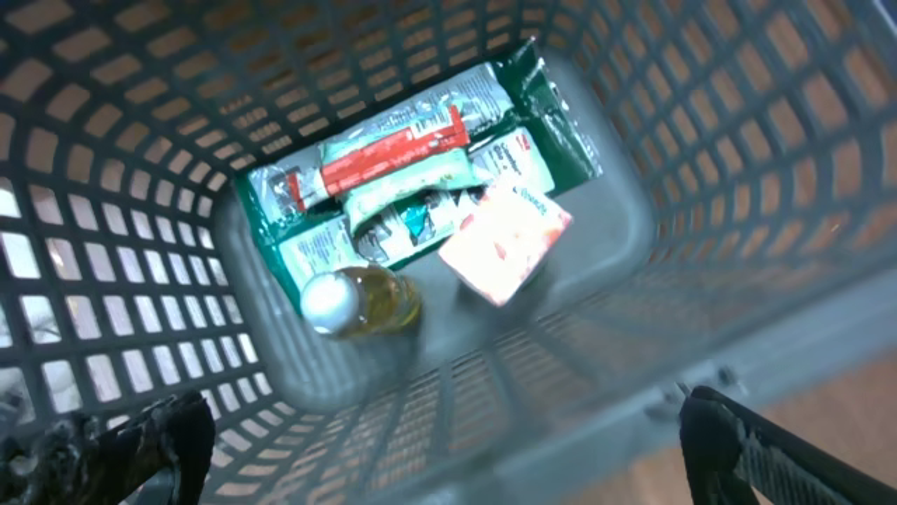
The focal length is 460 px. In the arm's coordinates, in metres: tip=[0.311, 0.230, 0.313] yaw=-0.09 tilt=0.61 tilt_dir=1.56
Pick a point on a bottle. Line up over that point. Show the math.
Bottle: pixel (359, 302)
Where the gripper would land: (465, 347)
Offset right in the image ~ -0.054 m
Offset up in the image ~ 0.030 m
Image right, in the arm's axes = (cos(yaw), sin(yaw)) = (cos(-0.09), sin(-0.09)) = (0.996, -0.090)
Image up, in the arm's axes = (-sin(yaw), cos(yaw)) = (0.090, 0.996)
Move = offset right * image right + offset up * image up = -0.054 * (0.996, -0.090) + 0.030 * (0.090, 0.996) = (-0.051, 0.035) m
New position = tip + move = (0.311, 0.230) + (-0.051, 0.035) = (0.260, 0.265) m
Distance to move = sqrt((-0.051)**2 + 0.035**2) = 0.062 m
Lined up before moving (within 0.02 m)? 0.062 >= 0.02, so no
